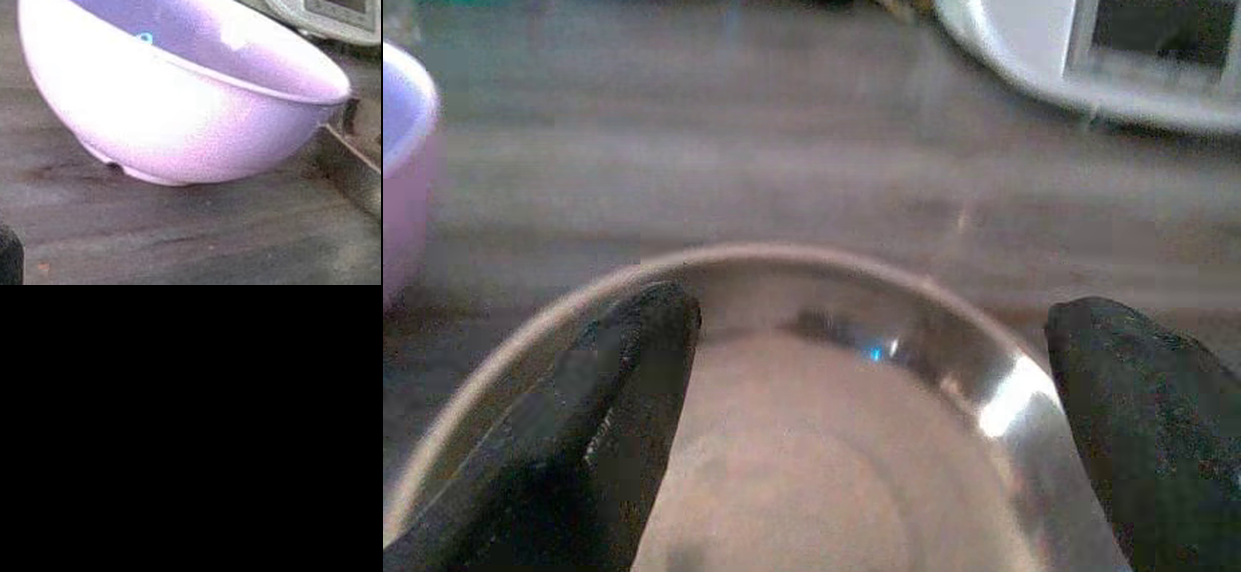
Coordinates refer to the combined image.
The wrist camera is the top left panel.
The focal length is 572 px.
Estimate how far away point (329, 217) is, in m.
0.279
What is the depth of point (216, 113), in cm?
18.3
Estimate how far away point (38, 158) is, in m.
0.220
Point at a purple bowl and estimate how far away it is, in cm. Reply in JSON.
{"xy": [168, 61], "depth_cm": 17.0}
